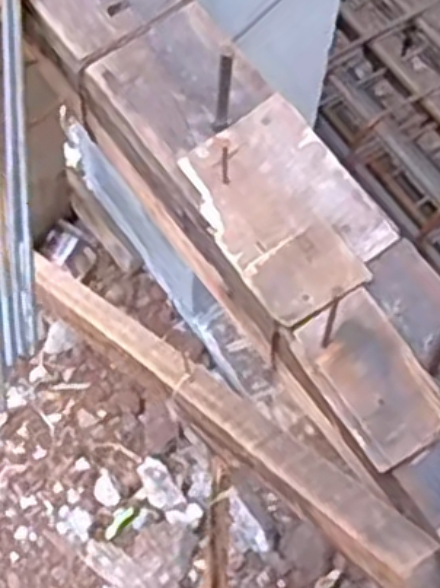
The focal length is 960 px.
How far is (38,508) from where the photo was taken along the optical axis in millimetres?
1336

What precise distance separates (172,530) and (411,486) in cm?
70.8

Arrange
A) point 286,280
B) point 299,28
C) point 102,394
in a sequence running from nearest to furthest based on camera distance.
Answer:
point 286,280
point 299,28
point 102,394

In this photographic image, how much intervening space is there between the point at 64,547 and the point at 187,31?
2.621 feet

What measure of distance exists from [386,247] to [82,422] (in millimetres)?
797

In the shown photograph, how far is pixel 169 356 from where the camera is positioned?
964 mm

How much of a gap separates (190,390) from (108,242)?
61.6 centimetres

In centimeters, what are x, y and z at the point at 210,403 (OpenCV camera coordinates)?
(-0.9, 9.8, 86.8)

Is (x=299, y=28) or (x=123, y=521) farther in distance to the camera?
(x=123, y=521)

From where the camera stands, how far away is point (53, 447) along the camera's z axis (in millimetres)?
1377

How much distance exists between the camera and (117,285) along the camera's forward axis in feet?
4.814

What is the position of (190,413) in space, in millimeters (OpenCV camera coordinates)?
(-28, 111, 899)

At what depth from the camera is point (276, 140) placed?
72.7 centimetres

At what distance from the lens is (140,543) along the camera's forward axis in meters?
1.303

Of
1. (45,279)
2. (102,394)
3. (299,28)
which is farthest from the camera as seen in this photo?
(102,394)

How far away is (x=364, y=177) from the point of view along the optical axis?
116.3cm

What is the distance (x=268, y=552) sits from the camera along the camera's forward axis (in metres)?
1.308

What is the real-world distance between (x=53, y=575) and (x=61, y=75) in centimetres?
73.7

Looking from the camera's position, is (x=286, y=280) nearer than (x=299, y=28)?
Yes

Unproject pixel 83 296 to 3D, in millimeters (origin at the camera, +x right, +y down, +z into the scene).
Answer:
(-166, 3, 1159)

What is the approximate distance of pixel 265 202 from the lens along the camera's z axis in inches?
27.84

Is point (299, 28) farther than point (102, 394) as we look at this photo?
No

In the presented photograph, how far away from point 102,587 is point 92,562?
35mm
